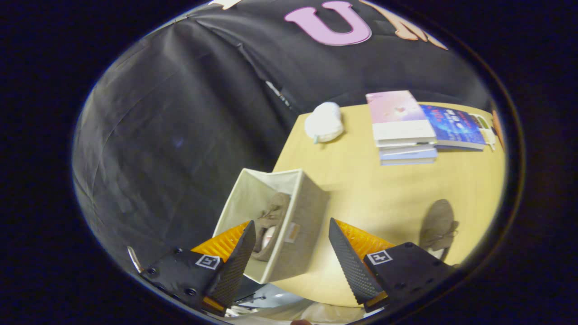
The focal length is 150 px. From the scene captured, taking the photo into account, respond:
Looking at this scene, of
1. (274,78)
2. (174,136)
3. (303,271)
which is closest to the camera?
(303,271)

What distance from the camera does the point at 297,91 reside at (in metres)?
0.67

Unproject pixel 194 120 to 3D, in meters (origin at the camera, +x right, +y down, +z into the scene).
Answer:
(-0.367, -0.205, 0.438)

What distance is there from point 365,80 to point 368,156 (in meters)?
0.43

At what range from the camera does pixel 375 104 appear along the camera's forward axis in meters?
0.37

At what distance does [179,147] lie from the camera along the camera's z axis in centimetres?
41.4

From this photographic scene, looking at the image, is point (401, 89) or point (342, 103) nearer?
point (401, 89)

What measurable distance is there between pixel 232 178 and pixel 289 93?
57.2cm

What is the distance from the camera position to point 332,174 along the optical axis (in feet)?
1.40

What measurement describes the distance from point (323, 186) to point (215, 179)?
0.42 meters

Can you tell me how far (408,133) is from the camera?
258mm

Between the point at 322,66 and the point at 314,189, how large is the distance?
0.60 m

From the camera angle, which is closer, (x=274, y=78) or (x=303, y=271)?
(x=303, y=271)

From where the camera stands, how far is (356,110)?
54.1cm

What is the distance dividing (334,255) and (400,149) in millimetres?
337

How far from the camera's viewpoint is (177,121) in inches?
15.22

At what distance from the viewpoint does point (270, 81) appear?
0.63 meters

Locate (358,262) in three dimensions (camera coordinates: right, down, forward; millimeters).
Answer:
(40, 66, 67)

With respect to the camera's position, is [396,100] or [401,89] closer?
[396,100]

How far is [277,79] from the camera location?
2.028 ft

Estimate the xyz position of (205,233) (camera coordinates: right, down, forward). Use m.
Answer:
(-0.375, 0.318, 0.497)

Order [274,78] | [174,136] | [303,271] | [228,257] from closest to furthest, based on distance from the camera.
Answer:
[228,257] < [303,271] < [174,136] < [274,78]

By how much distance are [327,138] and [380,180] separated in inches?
9.21
